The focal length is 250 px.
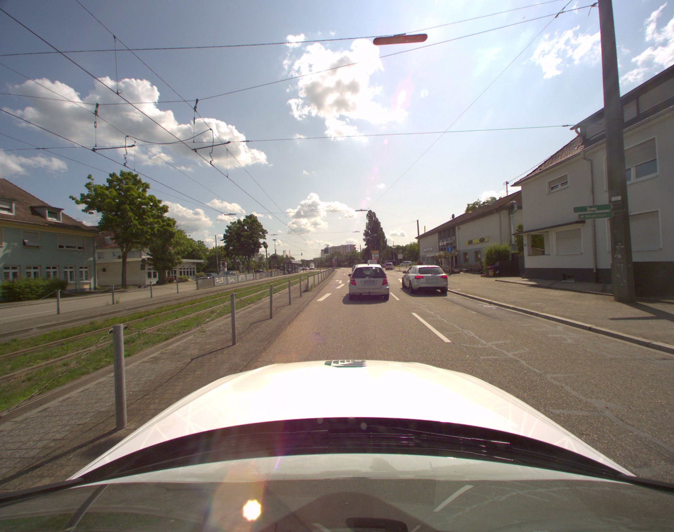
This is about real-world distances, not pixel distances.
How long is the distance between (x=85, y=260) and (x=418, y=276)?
3351cm

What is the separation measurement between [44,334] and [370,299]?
1031 cm

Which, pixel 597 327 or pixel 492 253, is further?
pixel 492 253

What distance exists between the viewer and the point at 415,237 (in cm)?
5438

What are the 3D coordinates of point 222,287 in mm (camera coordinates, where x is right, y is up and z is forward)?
(-9787, -1882, 20684)

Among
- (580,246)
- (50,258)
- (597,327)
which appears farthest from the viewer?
(50,258)

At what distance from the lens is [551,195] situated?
15.2 metres

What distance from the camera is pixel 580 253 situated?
13478mm

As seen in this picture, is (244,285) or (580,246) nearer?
(580,246)

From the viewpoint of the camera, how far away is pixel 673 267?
8.12m

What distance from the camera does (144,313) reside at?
951 centimetres

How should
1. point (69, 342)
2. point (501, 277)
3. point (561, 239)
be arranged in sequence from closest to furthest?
point (69, 342), point (561, 239), point (501, 277)

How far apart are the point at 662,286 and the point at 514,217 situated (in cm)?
2026

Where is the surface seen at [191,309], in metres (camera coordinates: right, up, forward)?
(-6.28, -1.85, 10.55)

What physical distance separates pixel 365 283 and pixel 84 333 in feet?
29.7

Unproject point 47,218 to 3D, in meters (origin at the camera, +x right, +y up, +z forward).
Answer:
(-27.76, 4.33, 23.82)

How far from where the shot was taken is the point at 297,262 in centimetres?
5565

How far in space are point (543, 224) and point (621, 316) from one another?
1209cm

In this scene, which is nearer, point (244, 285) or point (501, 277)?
point (501, 277)

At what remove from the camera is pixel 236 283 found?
26450 mm

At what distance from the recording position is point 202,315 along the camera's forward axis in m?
9.22

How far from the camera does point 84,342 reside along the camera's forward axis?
6061 millimetres

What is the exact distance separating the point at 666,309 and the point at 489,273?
15083mm
